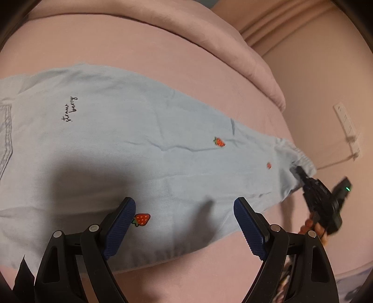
Find the difference in distance from the camera, the surface at (284, 177) versus the pink bed sheet located at (177, 70). 3.3 cm.
Find the difference in distance from the camera, the surface at (148, 139) versus the surface at (100, 206). 3.8 cm.
Find the difference in distance from the camera, the surface at (126, 49) versus the surface at (124, 180). 6.5 cm.
Find the difference in distance from the camera, the surface at (285, 124) versus the surface at (177, 206). 37.0 cm.
